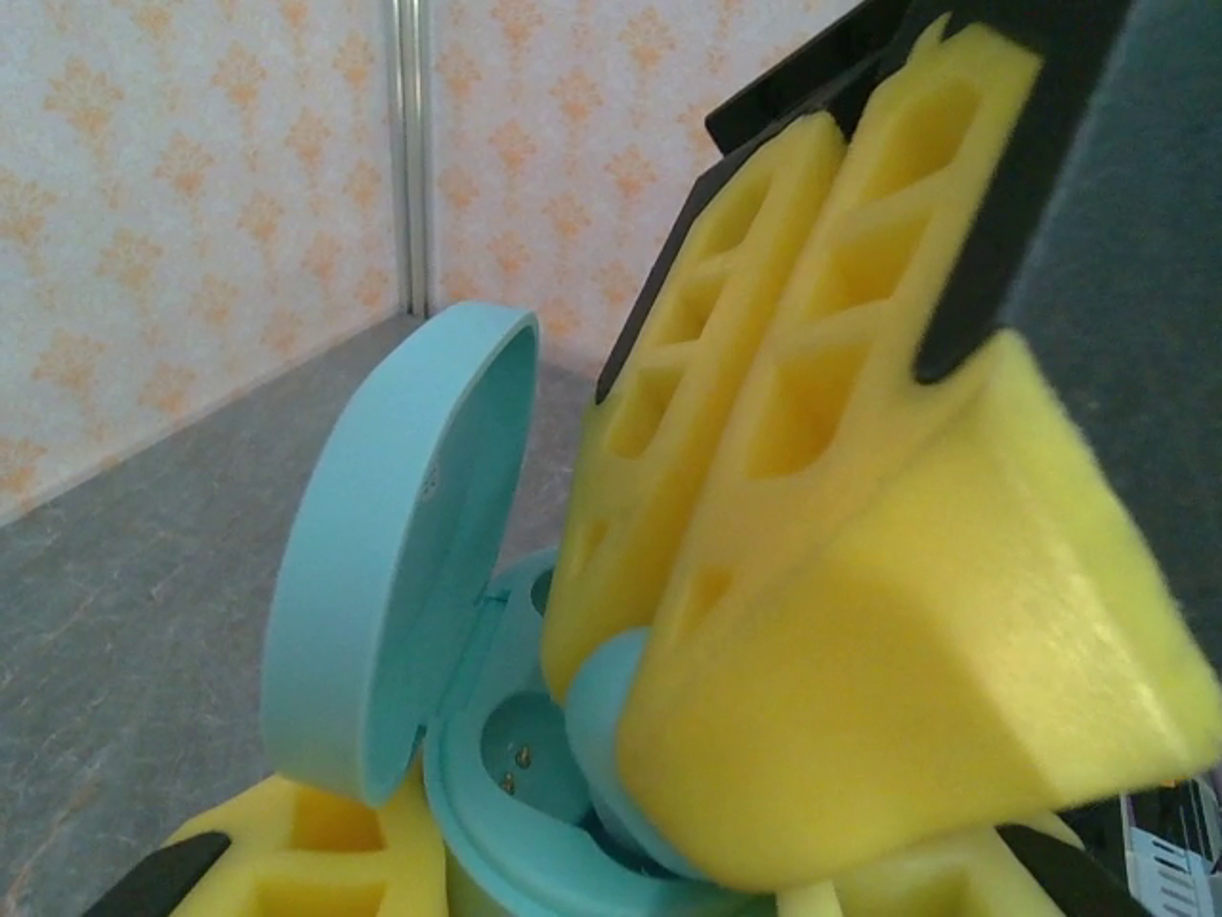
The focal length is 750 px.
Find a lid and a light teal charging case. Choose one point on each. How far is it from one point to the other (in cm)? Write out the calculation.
Lid: at (401, 520), depth ≈ 5.3 cm
Light teal charging case: at (363, 677), depth ≈ 5.5 cm
Offset in the image plane ≈ 1.2 cm
Depth offset = 5.5 − 5.3 = 0.2 cm
Total distance = √(offset in the image plane² + depth offset²) = √(1.2² + 0.2²) = 1.2 cm
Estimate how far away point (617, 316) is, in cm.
86.9
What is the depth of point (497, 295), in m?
0.932
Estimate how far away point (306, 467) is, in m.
0.680
